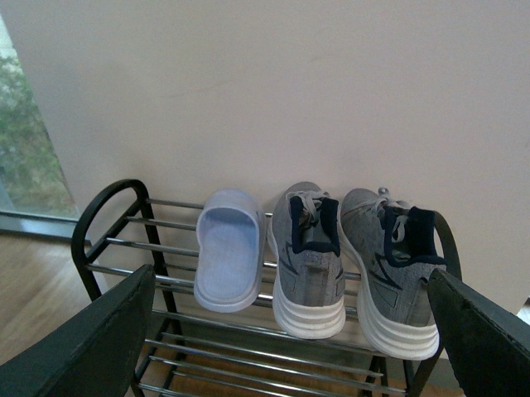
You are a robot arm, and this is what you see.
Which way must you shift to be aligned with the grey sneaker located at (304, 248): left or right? Right
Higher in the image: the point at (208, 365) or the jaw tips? The jaw tips
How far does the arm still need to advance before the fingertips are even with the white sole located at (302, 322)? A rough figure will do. 15 centimetres
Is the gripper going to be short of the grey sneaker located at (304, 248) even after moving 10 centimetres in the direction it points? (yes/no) Yes
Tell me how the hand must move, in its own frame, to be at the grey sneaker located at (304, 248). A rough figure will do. 3 centimetres to the right, 14 centimetres down and 19 centimetres forward
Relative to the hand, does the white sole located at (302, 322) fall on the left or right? Right
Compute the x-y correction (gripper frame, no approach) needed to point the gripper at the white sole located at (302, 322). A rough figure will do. 3 centimetres to the right and 21 centimetres down
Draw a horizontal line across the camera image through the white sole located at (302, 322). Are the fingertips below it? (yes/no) No
